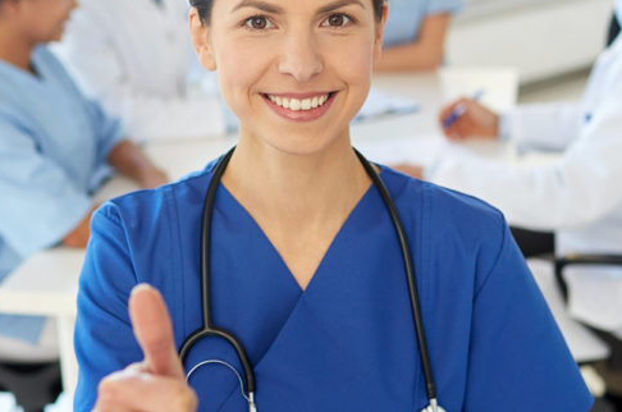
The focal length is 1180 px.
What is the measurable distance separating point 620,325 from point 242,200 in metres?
1.15

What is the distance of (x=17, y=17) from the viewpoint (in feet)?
7.12

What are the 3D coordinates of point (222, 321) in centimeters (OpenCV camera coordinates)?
(-9, 12, 120)

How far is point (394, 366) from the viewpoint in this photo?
1.20 metres

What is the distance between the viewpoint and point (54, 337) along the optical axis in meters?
2.13

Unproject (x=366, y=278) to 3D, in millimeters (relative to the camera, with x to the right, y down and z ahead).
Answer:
(57, 75, 1229)

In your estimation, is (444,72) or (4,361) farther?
(444,72)

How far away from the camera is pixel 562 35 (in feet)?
18.6

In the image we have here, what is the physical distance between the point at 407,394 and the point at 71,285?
86 cm

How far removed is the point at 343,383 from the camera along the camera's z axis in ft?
3.90

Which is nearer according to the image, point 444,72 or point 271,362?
point 271,362

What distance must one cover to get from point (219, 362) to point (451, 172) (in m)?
1.09

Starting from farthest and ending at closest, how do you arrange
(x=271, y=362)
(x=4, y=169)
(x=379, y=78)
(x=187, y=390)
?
1. (x=379, y=78)
2. (x=4, y=169)
3. (x=271, y=362)
4. (x=187, y=390)

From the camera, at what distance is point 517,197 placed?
7.05ft

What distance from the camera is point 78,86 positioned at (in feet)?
8.89

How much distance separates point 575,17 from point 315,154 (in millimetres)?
4739

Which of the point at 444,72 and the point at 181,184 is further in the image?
the point at 444,72

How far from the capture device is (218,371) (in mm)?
1171

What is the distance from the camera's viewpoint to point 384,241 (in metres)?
1.24

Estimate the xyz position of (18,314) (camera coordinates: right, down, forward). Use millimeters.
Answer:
(-527, 195, 2124)

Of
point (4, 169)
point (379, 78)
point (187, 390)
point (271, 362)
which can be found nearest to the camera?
point (187, 390)

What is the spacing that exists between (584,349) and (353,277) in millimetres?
1083

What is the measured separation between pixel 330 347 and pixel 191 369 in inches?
5.6
